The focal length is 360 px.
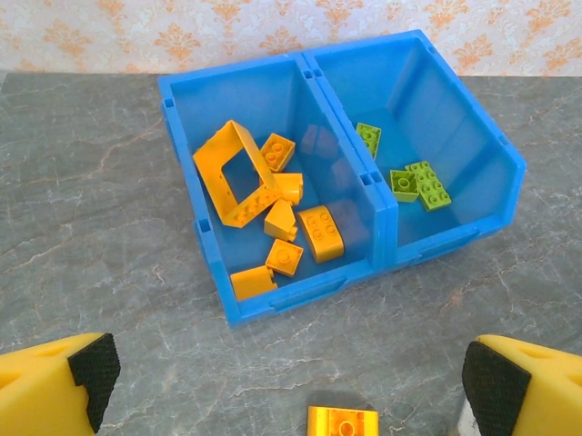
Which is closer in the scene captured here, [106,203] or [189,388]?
[189,388]

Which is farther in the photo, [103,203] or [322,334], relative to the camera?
[103,203]

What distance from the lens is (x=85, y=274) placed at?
36.7 cm

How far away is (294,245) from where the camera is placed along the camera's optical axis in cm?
37.9

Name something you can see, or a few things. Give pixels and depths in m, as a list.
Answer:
- orange bricks (317, 232): 0.385 m
- green bricks (427, 185): 0.432 m
- blue bin (300, 55): 0.377 m

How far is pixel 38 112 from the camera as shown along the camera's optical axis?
459mm

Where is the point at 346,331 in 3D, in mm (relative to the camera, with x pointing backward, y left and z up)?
(-361, -61, -115)

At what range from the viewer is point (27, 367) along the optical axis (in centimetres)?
7.0

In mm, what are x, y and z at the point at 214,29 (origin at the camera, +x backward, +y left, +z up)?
(-471, 96, 251)

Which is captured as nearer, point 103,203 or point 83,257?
point 83,257

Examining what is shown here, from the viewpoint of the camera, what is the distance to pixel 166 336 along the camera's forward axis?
346 millimetres

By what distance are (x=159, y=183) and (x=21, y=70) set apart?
0.29m

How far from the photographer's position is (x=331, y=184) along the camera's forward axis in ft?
1.22

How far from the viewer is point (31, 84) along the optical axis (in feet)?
1.57

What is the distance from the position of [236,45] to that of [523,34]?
0.41 metres

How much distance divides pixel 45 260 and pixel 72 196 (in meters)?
0.08

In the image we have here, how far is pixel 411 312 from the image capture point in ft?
1.23

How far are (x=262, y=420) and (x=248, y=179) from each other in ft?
0.84
